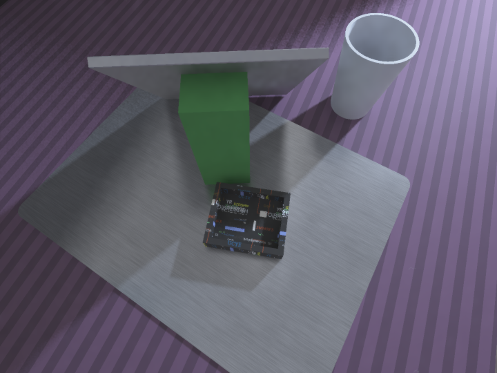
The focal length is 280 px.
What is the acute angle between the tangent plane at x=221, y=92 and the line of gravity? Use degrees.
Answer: About 90°.
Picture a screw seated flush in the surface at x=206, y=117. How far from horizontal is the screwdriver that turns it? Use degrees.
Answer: About 0°.
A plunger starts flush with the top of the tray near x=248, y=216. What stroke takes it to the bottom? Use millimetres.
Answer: About 14 mm.
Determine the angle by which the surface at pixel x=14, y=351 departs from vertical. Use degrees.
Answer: About 90°.
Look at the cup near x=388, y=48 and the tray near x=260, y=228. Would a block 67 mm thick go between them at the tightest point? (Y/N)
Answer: Y.
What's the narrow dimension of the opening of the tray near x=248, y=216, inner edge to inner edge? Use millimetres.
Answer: About 55 mm.
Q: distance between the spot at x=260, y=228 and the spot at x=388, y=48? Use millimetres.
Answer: About 246 mm.
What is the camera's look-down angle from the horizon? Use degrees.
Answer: About 66°.
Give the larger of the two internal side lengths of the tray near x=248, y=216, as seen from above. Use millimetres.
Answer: About 68 mm.
